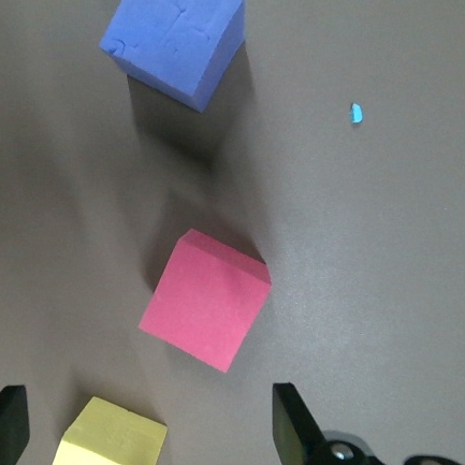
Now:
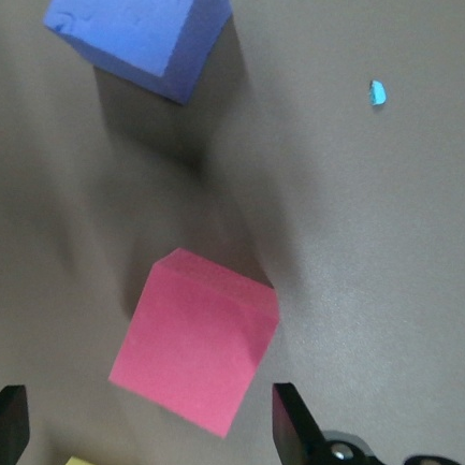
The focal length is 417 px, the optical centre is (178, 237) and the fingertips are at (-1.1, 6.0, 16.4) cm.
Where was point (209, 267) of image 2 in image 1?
[218, 244]
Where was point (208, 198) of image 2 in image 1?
[217, 189]
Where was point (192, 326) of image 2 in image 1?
[206, 288]
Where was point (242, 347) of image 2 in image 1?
[242, 305]
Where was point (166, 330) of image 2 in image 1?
[186, 290]
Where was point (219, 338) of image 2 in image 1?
[225, 298]
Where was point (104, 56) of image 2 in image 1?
[146, 75]
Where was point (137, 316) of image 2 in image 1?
[164, 278]
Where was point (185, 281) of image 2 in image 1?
[201, 254]
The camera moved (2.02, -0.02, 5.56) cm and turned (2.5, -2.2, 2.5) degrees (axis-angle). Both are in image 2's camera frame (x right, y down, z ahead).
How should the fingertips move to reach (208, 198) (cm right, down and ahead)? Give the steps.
Match in image 1: (217, 189)
Lens distortion: small
Without the rotation = (217, 189) rotated by (-2.5, 2.2, -2.5) degrees = (231, 205)
Disparity in x = 231 − 208 = 23 px
Pixels from centre = 231 − 178 = 53 px
Depth = (focal length × move right − pixels from centre × move ahead) ÷ disparity = (417 × 2.02 − 53 × 5.56) ÷ 23 = (842.34 − 294.68) ÷ 23 = 547.66 ÷ 23 = 23.8 cm
Right of the camera = (x − centre x) × depth ÷ focal length = (208 − 178) × 23.8 ÷ 417 = 1.7 cm
Down from the camera = (y − centre y) × depth ÷ focal length = (198 − 237) × 23.8 ÷ 417 = -2.2 cm
Offset = (right, down, depth) − fingertips = (1.7, -2.2, 23.8) − (-1.1, 6.0, 16.4) = (2.8, -8.2, 7.4) cm
Between the fingers? no
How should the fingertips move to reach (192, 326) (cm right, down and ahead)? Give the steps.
Match in image 1: (206, 288)
Lens distortion: small
Without the rotation = (206, 288) rotated by (-2.5, 2.2, -2.5) degrees = (225, 305)
Disparity in x = 225 − 192 = 33 px
Pixels from centre = 225 − 178 = 47 px
Depth = (focal length × move right − pixels from centre × move ahead) ÷ disparity = (417 × 2.02 − 47 × 5.56) ÷ 33 = (842.34 − 261.32) ÷ 33 = 581.02 ÷ 33 = 17.6 cm
Right of the camera = (x − centre x) × depth ÷ focal length = (192 − 178) × 17.6 ÷ 417 = 0.6 cm
Down from the camera = (y − centre y) × depth ÷ focal length = (326 − 237) × 17.6 ÷ 417 = 3.8 cm
Offset = (right, down, depth) − fingertips = (0.6, 3.8, 17.6) − (-1.1, 6.0, 16.4) = (1.7, -2.2, 1.2) cm
Between the fingers? no
